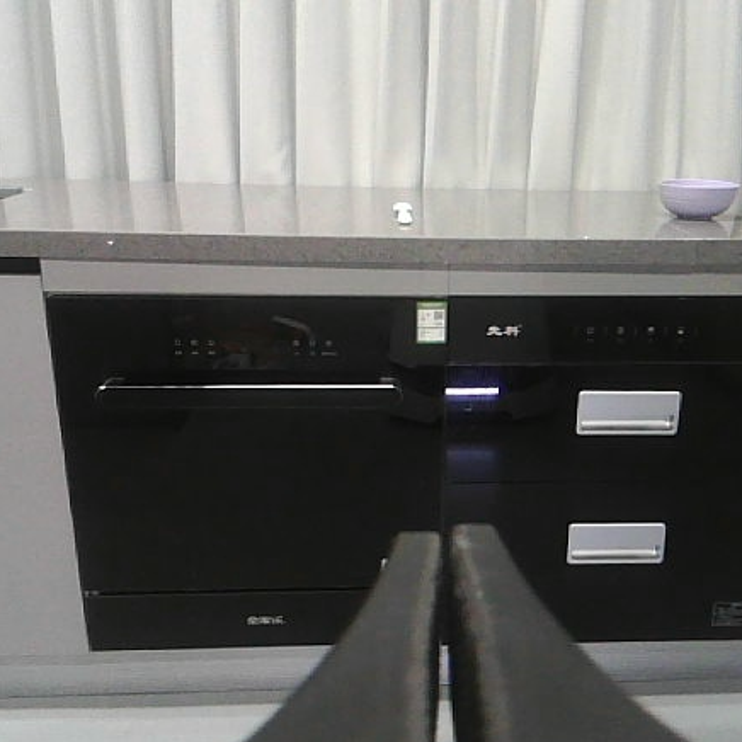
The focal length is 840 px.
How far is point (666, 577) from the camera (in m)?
1.444
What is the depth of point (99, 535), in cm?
133.7
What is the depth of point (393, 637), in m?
0.087
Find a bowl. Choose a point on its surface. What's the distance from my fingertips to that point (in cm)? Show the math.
Where the fingertips would meet: pixel (439, 585), depth ≈ 12.0 cm
Bowl: pixel (686, 196), depth ≈ 138.1 cm
Forward = object depth - fingertip depth = 138.1 - 12.0 = 126.1 cm
Right of the fingertips ≈ 40.4 cm
Down from the fingertips ≈ -32.1 cm
Distance = √(forward² + right² + down²) = √(126.1² + 40.4² + (-32.1)²) = 136.2 cm
